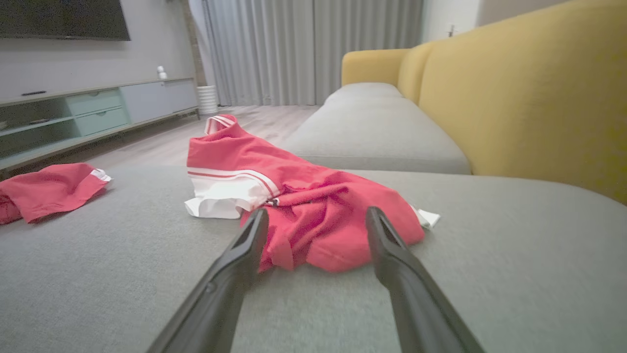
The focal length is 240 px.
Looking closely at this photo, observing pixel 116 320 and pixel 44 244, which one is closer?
pixel 116 320

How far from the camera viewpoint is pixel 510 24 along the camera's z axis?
59.6cm

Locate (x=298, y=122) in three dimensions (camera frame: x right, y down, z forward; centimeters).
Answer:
(-17.1, -81.9, 267.8)

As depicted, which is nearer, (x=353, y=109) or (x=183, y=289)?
(x=183, y=289)

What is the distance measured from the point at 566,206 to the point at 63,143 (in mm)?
2589

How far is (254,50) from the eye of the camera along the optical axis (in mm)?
3643

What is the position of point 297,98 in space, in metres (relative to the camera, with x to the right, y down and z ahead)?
(-0.268, -1.549, 3.837)

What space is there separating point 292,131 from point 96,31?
1.921 metres

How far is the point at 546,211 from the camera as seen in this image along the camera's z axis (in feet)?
1.037

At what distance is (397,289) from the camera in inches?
2.97

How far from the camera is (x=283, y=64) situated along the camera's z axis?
11.964 feet

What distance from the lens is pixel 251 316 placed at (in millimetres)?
200

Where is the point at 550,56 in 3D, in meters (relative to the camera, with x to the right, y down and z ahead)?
(0.454, -0.268, 0.437)

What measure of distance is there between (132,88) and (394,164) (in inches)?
99.48

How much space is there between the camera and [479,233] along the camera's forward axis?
10.82 inches

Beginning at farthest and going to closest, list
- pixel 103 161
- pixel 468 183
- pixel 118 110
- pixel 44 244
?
1. pixel 118 110
2. pixel 103 161
3. pixel 468 183
4. pixel 44 244

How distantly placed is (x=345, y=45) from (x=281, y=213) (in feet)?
12.353

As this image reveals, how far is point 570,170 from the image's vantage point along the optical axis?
0.498 metres

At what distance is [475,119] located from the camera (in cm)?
66.9

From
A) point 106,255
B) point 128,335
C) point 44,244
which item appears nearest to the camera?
point 128,335

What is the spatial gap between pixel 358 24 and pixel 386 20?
37.1 centimetres

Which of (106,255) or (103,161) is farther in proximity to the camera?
(103,161)

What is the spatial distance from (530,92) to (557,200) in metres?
0.264
